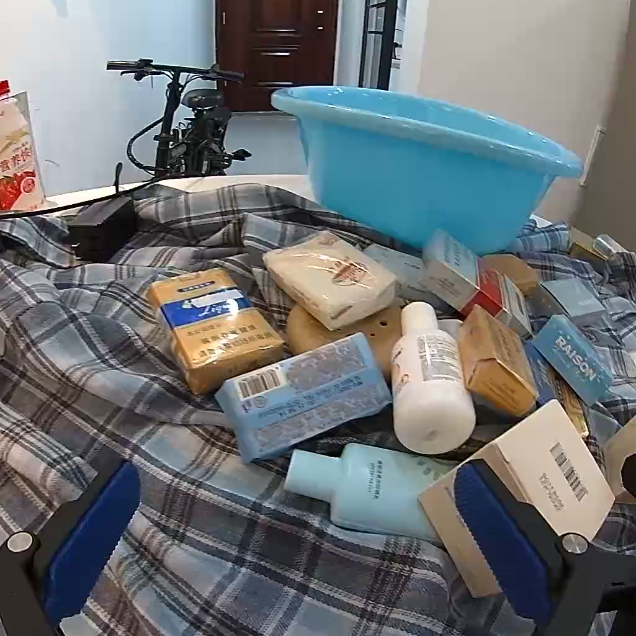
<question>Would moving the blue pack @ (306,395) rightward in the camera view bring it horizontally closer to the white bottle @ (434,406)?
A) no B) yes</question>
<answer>B</answer>
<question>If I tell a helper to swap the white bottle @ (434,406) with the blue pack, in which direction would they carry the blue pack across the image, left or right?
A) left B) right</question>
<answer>B</answer>
